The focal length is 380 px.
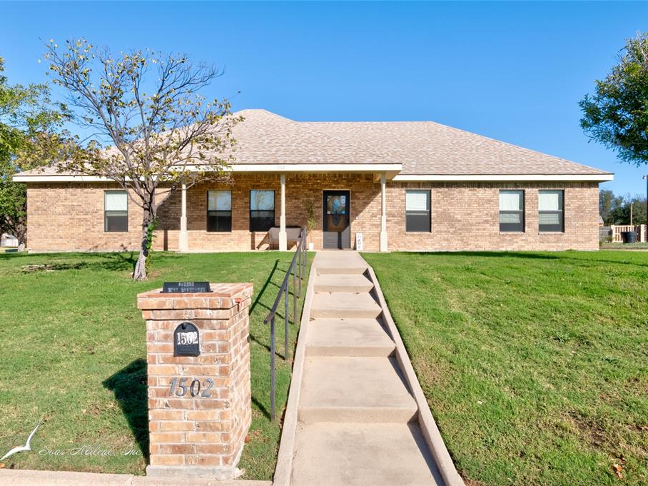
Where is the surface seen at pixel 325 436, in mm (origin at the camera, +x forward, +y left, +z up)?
(3452, -9, -1761)

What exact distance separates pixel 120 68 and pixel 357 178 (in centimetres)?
858

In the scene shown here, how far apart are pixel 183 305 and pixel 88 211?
1469 centimetres

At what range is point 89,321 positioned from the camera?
5658 mm

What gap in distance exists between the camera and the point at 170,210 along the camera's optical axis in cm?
1459

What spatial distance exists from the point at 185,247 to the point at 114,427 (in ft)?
34.5

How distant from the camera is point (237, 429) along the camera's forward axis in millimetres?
3023

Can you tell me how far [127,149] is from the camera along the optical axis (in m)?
9.02

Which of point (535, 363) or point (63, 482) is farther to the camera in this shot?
point (535, 363)

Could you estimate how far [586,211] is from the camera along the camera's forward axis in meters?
14.9

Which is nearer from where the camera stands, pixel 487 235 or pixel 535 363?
pixel 535 363

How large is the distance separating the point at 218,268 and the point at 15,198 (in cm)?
2236

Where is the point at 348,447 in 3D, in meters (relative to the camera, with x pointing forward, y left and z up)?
(3.29, -0.21, -1.77)

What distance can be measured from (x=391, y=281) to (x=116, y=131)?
694 cm

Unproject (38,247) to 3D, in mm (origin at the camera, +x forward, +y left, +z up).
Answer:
(14791, 11219, -190)

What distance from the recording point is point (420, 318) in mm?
5600

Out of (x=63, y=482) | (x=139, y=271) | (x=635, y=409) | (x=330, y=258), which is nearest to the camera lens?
(x=63, y=482)

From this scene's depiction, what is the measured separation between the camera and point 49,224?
48.5 ft

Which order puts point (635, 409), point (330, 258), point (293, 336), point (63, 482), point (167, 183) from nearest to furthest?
point (63, 482)
point (635, 409)
point (293, 336)
point (330, 258)
point (167, 183)

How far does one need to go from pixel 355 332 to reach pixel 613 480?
10.2 feet

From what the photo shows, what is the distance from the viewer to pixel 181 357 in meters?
2.80

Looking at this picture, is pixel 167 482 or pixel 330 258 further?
pixel 330 258

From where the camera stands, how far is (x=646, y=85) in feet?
28.7
